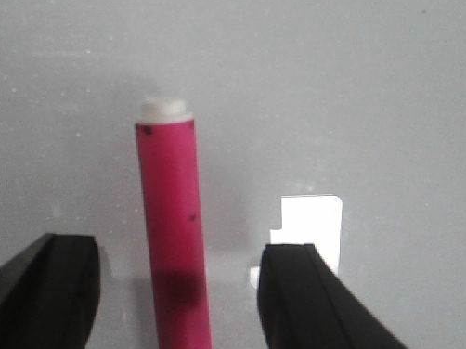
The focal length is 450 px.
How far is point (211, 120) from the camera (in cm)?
13.2
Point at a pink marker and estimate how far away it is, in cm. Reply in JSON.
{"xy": [164, 127], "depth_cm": 11.6}
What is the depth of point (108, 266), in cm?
13.4
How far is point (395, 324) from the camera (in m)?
0.154
